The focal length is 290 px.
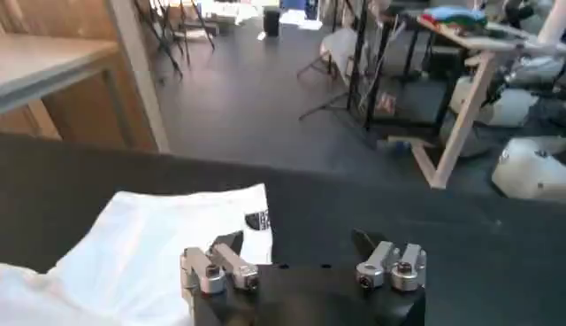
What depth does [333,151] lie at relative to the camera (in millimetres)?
1969

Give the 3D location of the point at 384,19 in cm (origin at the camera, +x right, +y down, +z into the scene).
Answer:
(62.0, -92.0, 178.5)

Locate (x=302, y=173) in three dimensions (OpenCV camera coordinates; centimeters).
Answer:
(2.4, 0.8, 38.8)

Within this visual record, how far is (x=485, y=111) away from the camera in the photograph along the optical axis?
91.36 inches

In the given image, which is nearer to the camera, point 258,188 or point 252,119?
point 258,188

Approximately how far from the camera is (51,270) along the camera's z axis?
0.260 meters

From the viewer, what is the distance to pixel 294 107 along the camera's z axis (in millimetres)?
2549

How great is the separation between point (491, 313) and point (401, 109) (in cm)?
260.6

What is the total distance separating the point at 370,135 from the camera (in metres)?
2.135

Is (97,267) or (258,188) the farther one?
(258,188)

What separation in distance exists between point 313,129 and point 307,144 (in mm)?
222

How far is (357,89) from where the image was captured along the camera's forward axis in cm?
222.1

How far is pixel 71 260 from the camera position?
0.884 feet

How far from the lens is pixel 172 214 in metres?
0.321

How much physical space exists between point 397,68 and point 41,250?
3.748 m

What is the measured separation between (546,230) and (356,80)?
1965 mm

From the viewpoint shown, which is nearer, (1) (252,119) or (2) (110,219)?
(2) (110,219)

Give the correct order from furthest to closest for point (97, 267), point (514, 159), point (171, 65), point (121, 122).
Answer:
1. point (171, 65)
2. point (514, 159)
3. point (121, 122)
4. point (97, 267)

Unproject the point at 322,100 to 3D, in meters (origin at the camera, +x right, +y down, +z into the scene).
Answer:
(0.349, -0.616, 2.686)

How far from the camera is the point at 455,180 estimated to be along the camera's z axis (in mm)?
1715

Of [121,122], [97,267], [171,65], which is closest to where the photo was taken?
[97,267]

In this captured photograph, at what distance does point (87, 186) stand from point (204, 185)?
146 mm

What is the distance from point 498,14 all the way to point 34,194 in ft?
9.366
